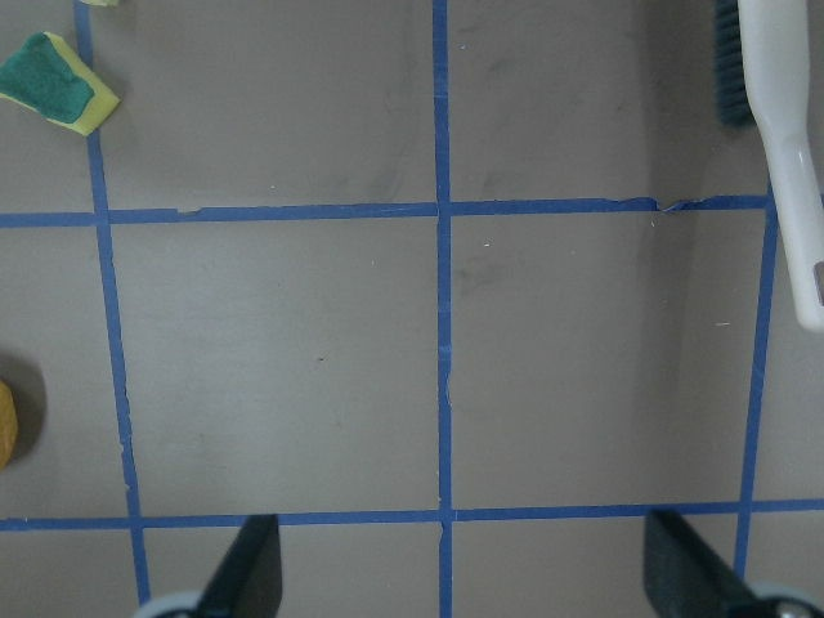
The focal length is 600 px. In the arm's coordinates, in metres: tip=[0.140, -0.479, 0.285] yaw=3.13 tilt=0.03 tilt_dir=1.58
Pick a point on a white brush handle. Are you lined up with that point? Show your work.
White brush handle: at (774, 25)
Going straight down, the gripper lands at: (431, 339)
Gap right in the image ~ 0.208 m
Gap up in the image ~ 0.201 m
Image right, in the arm's axes = (cos(yaw), sin(yaw)) = (cos(3.13), sin(3.13)) = (-1.000, 0.012)
Image up, in the arm's axes = (-sin(yaw), cos(yaw)) = (-0.012, -1.000)
Move = gap right * image right + gap up * image up = 0.208 * (-1.000, 0.012) + 0.201 * (-0.012, -1.000) = (-0.210, -0.199) m
New position = tip + move = (0.140, -0.479) + (-0.210, -0.199) = (-0.070, -0.678) m
Length of the move = sqrt((-0.210)**2 + (-0.199)**2) = 0.289 m
Lined up (within 0.02 m)? 0.289 >= 0.02, so no
